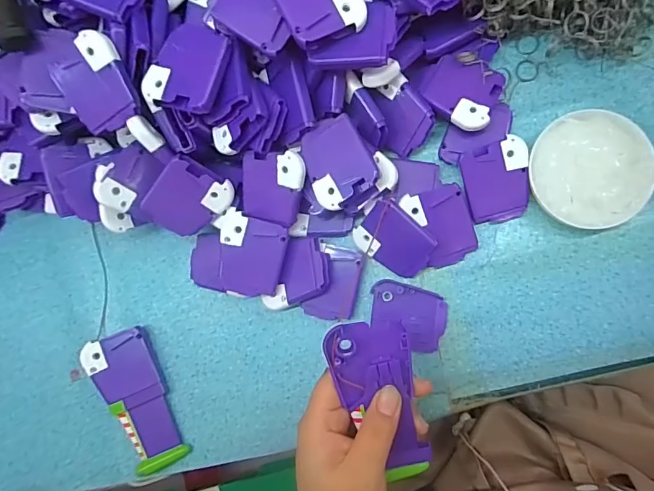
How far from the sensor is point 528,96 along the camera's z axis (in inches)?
13.85

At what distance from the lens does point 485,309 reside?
34.7 centimetres

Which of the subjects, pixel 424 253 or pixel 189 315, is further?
pixel 189 315

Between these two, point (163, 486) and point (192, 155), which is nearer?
point (192, 155)

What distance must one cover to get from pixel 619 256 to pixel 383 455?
9.28 inches

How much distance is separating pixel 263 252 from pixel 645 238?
0.991 ft

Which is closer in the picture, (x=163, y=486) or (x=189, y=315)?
(x=189, y=315)

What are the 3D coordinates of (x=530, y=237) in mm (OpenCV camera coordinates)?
(165, -7, 341)

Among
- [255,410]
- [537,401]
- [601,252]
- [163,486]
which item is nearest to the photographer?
[601,252]

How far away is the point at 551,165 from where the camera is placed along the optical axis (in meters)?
0.322

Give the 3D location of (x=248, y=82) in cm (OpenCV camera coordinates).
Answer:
(-5.7, -12.0, 33.8)

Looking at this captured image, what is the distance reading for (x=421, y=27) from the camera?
349 mm

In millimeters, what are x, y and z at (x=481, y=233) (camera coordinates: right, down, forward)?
(127, -10, 353)

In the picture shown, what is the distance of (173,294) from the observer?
0.416 metres

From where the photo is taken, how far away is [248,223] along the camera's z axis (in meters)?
0.364

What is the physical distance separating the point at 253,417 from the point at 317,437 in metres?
0.131

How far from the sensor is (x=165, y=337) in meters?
0.414

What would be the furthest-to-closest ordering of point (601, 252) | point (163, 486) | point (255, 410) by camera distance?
point (163, 486), point (255, 410), point (601, 252)

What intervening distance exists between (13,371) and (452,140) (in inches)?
17.81

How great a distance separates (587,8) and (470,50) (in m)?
0.092

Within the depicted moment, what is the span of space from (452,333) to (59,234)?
0.368m

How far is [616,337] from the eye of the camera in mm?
320

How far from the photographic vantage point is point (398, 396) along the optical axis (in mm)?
275
